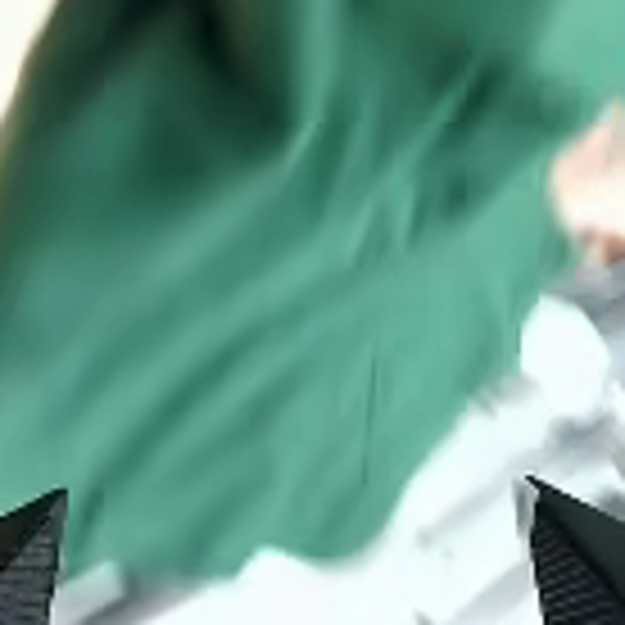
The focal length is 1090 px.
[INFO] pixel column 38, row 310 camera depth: 25.7 cm.
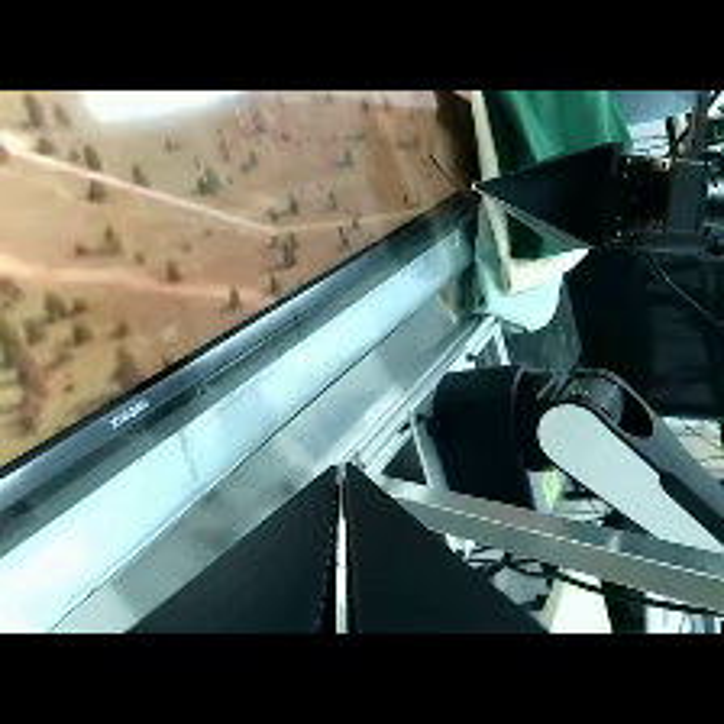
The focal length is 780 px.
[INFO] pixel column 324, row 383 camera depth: 54.4 cm.
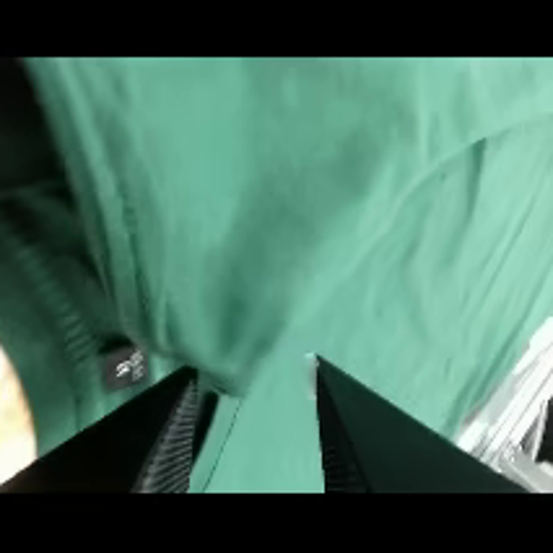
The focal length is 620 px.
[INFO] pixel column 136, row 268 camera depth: 19.7 cm.
